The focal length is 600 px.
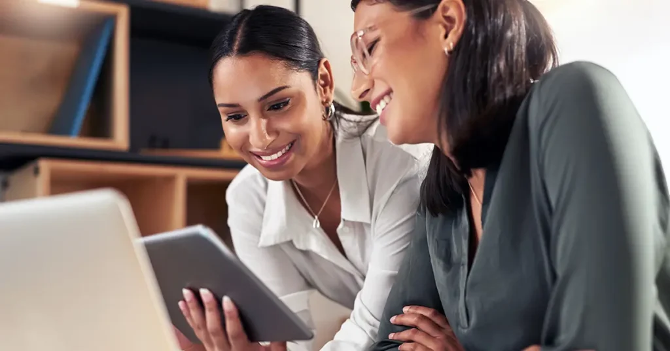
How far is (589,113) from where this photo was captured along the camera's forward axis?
66 centimetres

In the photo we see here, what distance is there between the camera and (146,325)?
18.8 inches

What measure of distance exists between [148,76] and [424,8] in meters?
1.35

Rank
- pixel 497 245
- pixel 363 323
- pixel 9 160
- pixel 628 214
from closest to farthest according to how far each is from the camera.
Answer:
pixel 628 214 < pixel 497 245 < pixel 363 323 < pixel 9 160

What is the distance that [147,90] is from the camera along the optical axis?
6.36 ft

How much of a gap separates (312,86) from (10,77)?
1109mm

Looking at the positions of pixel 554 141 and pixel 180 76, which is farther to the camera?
pixel 180 76

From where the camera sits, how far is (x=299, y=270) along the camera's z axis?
134cm

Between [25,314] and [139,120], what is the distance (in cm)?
154

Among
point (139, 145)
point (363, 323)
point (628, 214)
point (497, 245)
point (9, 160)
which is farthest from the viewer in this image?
point (139, 145)

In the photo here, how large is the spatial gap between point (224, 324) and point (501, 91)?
56 cm

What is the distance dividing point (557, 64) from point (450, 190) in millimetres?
241

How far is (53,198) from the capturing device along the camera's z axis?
1.50 ft

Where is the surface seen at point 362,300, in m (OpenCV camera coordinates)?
(0.05, 0.23, 1.10)

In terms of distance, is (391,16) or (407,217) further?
(407,217)

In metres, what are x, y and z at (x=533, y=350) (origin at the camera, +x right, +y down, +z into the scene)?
(0.23, 0.21, 0.71)

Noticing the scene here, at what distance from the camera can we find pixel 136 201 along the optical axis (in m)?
1.77

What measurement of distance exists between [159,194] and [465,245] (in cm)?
106

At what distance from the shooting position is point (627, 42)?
1.26 m

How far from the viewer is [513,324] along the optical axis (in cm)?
76

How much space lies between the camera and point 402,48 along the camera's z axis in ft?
2.73

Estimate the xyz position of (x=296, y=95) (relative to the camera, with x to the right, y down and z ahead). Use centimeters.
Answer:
(-7, -15, 110)

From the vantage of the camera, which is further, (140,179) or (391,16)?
(140,179)
